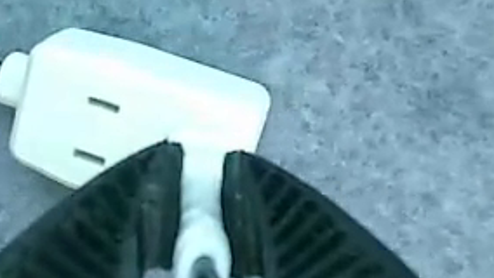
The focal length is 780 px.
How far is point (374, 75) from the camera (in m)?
0.17
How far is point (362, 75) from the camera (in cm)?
16.6
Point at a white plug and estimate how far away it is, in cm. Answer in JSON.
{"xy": [96, 98], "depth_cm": 16.1}
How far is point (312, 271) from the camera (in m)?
0.10
